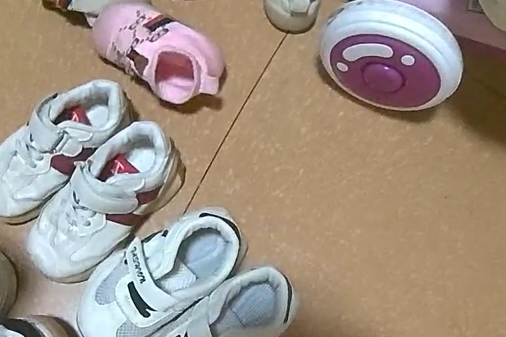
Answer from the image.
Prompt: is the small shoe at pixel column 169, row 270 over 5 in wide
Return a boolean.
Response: False

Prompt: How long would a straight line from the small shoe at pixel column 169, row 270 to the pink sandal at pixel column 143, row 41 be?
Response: The small shoe at pixel column 169, row 270 and the pink sandal at pixel column 143, row 41 sit about 8.3 in from each other.

